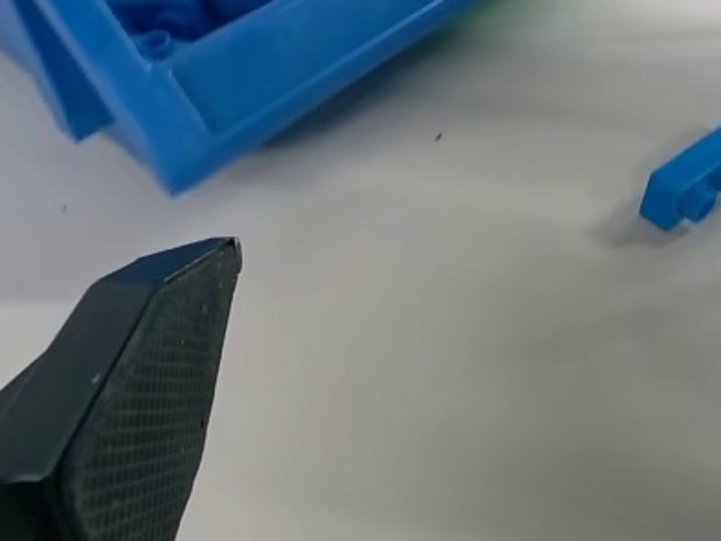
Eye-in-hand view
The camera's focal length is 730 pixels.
[INFO] range to the point at (632, 263): 18.2 cm
[INFO] depth at the point at (272, 101): 18.5 cm
[INFO] farther one between the point at (120, 364) and the point at (358, 153): the point at (358, 153)
[INFO] the point at (321, 65) distance from viewpoint: 19.1 cm
[INFO] the point at (272, 101) ↔ the point at (41, 39) distance: 5.8 cm
[INFO] the point at (41, 39) depth value: 18.2 cm
